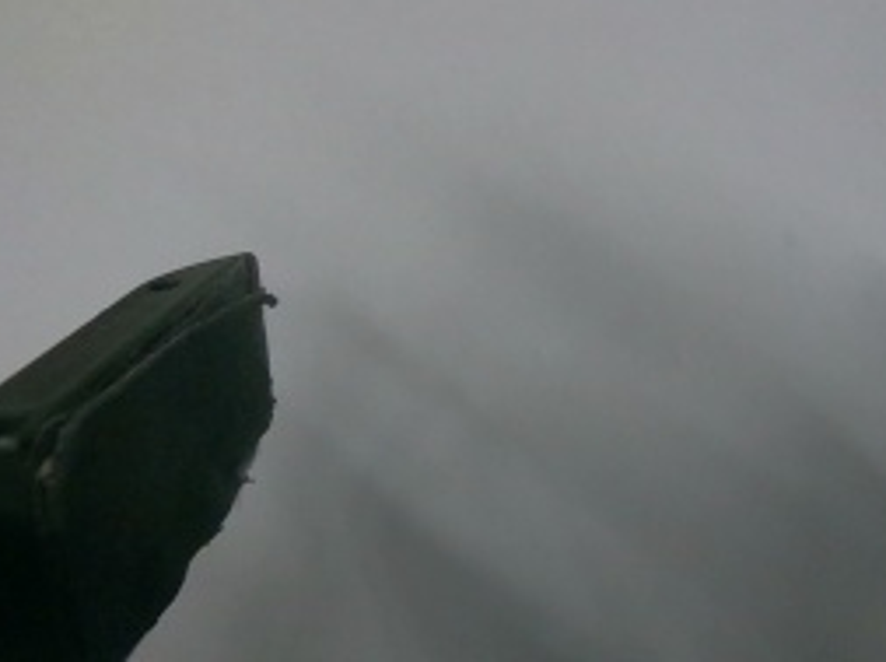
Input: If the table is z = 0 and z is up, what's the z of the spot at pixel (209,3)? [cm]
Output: About 0.0 cm
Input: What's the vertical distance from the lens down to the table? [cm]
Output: About 11.4 cm
